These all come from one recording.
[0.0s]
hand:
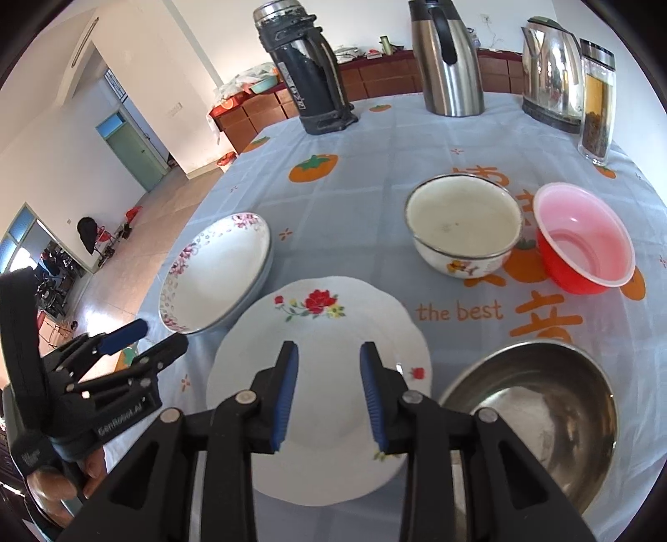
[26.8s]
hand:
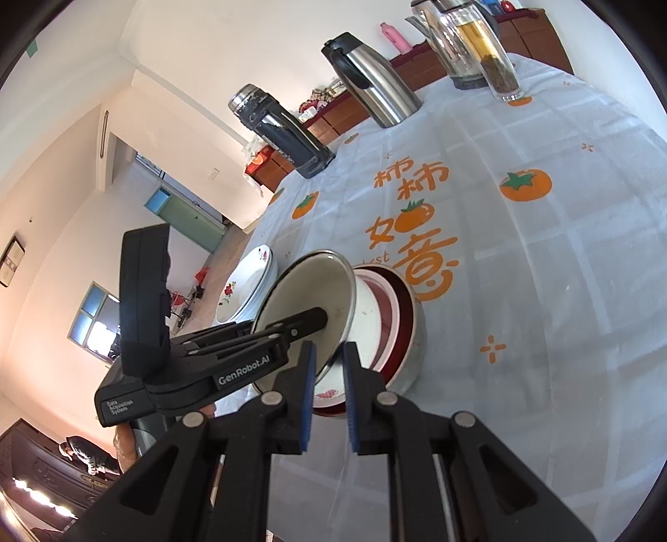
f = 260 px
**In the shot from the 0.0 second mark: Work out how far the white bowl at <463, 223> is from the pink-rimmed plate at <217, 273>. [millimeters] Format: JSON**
{"result_mm": 300}

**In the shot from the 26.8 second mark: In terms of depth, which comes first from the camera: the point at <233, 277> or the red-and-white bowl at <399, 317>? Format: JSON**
{"result": "red-and-white bowl at <399, 317>"}

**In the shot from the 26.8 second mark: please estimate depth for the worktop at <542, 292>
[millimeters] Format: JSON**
{"result_mm": 144}

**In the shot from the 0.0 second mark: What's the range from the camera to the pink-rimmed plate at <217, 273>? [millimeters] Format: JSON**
{"result_mm": 315}

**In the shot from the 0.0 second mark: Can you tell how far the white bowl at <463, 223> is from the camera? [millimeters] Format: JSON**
{"result_mm": 232}

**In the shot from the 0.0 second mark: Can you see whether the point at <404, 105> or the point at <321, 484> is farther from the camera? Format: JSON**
{"result": "point at <404, 105>"}

